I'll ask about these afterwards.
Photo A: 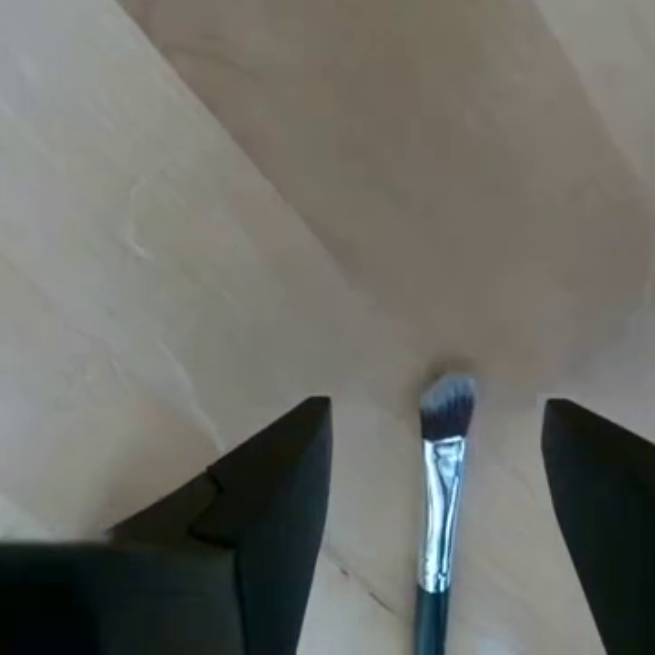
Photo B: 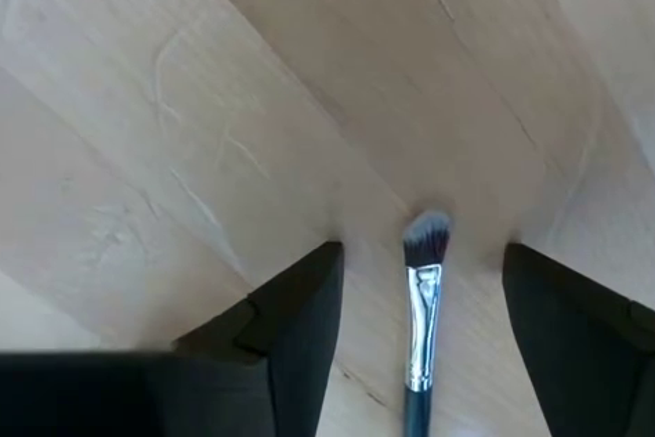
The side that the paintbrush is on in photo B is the right.
